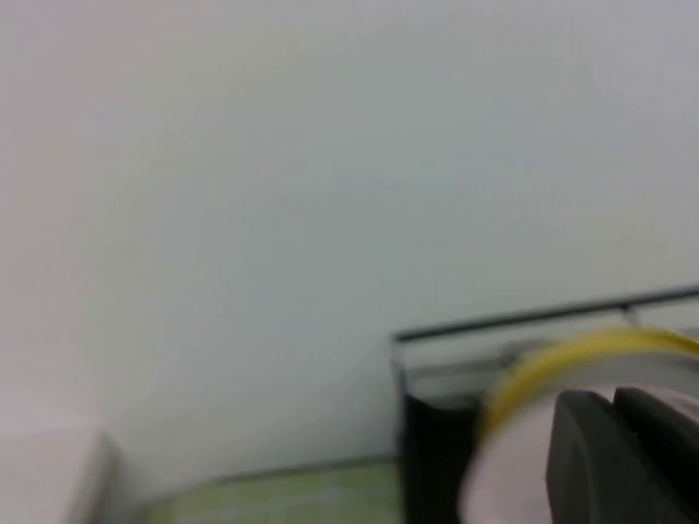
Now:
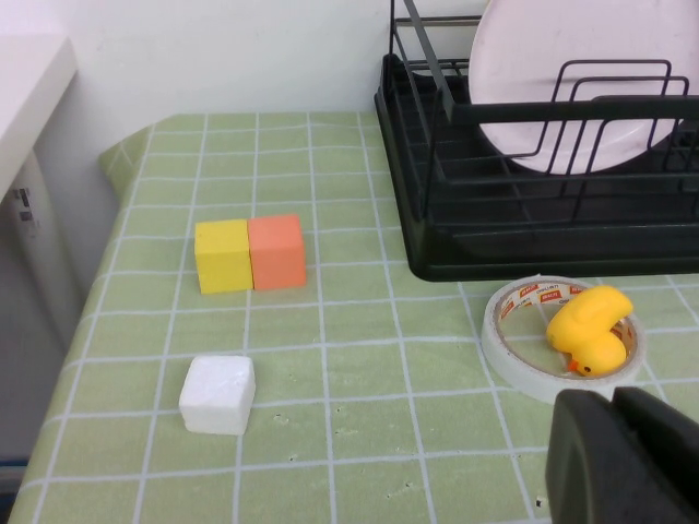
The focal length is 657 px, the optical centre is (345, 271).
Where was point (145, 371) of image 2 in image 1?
out of view
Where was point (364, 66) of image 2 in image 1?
[381, 412]
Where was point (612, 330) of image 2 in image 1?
out of view
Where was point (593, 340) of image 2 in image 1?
out of view
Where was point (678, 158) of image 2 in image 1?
out of view
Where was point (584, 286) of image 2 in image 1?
out of view
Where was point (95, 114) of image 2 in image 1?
[134, 475]
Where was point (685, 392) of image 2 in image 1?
out of view
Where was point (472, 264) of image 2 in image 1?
out of view
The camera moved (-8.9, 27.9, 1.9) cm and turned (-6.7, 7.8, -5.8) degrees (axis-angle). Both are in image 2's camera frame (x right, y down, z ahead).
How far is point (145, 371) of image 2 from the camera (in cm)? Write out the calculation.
Match in image 1: out of view, so can't triangulate
Depth: about 40.4 cm
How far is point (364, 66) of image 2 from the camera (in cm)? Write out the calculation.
Match in image 1: (381, 412)
Lens distortion: small
Corrected for the turn = (381, 412) rotated by (6.7, -7.8, 5.8) degrees = (281, 332)
Shift in y = 332 - 66 = 266 px
Pixels from centre = 332 - 271 = 61 px
Depth = (focal length * move down - pixels from centre * move ahead) / shift = (657 * 27.9 - 61 * 1.9) / 266 = (18330.3 - 115.9) / 266 = 18214.4 / 266 = 68.5 cm
